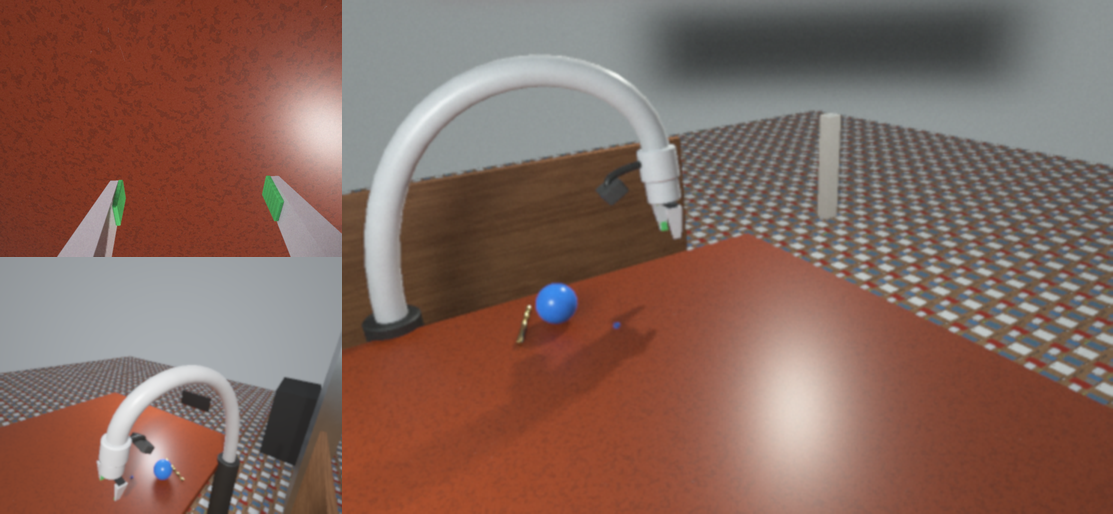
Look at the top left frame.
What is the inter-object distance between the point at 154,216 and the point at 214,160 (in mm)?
118

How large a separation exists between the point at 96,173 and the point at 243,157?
0.536 ft

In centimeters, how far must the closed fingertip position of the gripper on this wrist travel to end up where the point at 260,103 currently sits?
12.2

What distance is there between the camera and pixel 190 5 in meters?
0.173

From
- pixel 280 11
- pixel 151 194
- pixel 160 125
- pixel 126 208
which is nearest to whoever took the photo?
pixel 280 11

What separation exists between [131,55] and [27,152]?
17.3cm

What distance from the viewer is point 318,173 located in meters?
0.240

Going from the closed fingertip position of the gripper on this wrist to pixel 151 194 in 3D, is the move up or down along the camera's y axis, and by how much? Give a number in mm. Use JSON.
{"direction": "down", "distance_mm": 49}

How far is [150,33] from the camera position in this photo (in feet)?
0.613

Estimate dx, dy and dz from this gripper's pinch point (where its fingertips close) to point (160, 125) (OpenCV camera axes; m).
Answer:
(-0.021, -0.031, 0.115)

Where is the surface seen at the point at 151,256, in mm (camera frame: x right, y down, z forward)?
(-30, 189, 359)

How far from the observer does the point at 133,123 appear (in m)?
0.234

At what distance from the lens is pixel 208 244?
0.325 metres

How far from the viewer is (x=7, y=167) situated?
291mm

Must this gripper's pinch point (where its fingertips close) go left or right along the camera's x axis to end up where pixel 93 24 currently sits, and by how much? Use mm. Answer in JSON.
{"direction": "left", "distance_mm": 71}

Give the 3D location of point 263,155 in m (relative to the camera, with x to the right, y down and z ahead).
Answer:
(0.090, 0.026, 0.236)

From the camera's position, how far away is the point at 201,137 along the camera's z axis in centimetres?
23.4

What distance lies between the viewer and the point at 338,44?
6.91 inches

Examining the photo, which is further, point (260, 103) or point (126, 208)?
point (126, 208)

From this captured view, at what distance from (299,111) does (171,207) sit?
0.179 meters

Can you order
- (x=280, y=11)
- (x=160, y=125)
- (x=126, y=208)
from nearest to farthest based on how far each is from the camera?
(x=280, y=11) < (x=160, y=125) < (x=126, y=208)

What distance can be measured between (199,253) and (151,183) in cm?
14.1

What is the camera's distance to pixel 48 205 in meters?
0.321

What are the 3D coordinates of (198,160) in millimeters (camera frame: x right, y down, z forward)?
(29, 33, 249)

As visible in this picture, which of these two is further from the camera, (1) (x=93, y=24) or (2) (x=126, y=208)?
(2) (x=126, y=208)

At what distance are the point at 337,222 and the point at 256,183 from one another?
109mm
